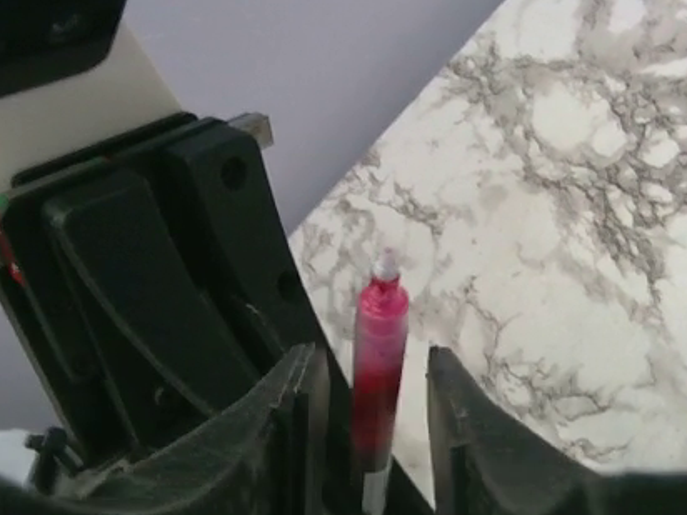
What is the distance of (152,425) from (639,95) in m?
0.391

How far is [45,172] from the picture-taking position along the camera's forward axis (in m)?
0.157

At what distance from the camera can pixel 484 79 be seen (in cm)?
57.8

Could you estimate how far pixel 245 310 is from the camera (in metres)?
0.166

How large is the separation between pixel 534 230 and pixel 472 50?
0.256 m

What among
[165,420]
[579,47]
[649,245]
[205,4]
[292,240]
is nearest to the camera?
[165,420]

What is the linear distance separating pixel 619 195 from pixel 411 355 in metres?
0.176

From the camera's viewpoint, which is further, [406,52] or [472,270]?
[406,52]

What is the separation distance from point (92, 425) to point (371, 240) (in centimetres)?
39.8

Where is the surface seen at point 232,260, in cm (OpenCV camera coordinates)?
(-2.7, 0.1, 16.2)

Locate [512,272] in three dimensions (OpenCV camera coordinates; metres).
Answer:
(0.113, 0.010, 0.428)

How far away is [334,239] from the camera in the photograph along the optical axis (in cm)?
61.2

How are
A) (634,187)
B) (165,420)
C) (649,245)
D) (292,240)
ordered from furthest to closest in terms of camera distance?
(292,240), (634,187), (649,245), (165,420)

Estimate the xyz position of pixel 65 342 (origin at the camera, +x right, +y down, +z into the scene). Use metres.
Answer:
(-0.066, 0.020, 0.161)

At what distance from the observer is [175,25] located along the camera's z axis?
0.607 meters

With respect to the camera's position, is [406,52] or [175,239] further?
[406,52]

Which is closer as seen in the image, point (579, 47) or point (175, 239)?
point (175, 239)

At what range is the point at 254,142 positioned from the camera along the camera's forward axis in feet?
0.547

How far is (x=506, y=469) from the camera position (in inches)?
2.98

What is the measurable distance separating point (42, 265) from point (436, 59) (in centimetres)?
59.7

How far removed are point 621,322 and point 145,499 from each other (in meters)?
0.332

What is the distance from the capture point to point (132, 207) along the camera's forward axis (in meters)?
0.149

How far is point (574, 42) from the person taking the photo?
0.515 m
